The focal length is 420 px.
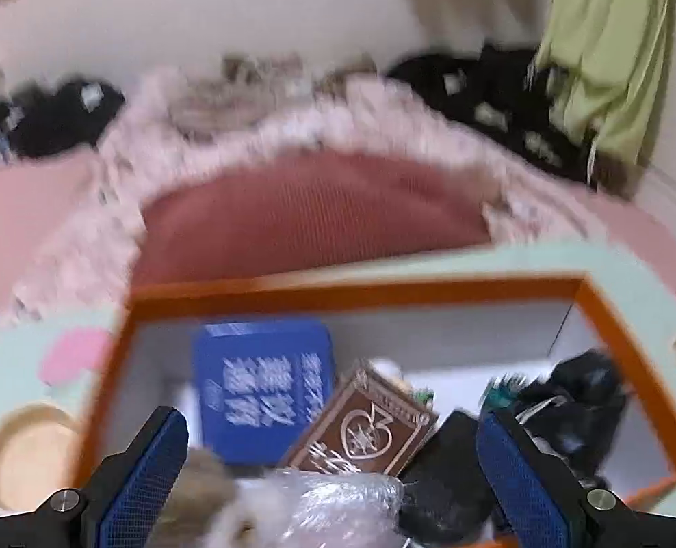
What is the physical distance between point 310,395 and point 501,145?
101.8cm

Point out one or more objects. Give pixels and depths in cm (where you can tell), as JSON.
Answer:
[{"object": "blue tin", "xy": [263, 383], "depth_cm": 17.5}, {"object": "crumpled clear plastic wrap", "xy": [323, 516]}, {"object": "brown card pack", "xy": [358, 437], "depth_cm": 15.4}]

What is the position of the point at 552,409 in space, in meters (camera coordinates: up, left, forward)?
(-0.052, -0.084, 0.143)

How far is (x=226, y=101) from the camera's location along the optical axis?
0.91 metres

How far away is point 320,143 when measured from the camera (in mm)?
511

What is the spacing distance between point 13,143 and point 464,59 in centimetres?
135.3

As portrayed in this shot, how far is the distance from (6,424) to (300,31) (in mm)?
1212

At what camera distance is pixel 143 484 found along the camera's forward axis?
0.07 meters

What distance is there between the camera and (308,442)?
15.5cm

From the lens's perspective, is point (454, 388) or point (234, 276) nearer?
point (454, 388)

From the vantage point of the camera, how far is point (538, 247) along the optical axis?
0.34 m

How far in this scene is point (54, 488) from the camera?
161 mm

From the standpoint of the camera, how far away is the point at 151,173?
0.71 metres

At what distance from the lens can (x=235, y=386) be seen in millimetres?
174

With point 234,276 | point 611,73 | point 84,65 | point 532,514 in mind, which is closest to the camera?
point 532,514

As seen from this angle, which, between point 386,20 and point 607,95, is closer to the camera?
point 607,95

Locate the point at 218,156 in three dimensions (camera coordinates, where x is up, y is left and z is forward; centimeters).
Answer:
(15.7, 15.7, 52.9)

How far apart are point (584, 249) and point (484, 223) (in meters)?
0.10
